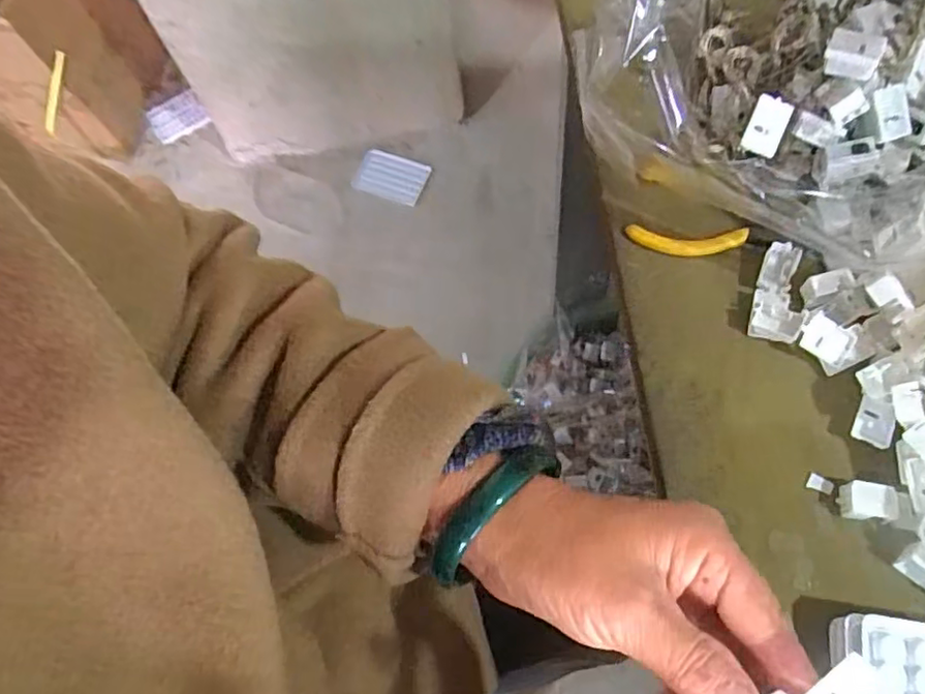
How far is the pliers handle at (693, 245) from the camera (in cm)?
37.7
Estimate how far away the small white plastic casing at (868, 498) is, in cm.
32.9
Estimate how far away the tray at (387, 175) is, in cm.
120.3
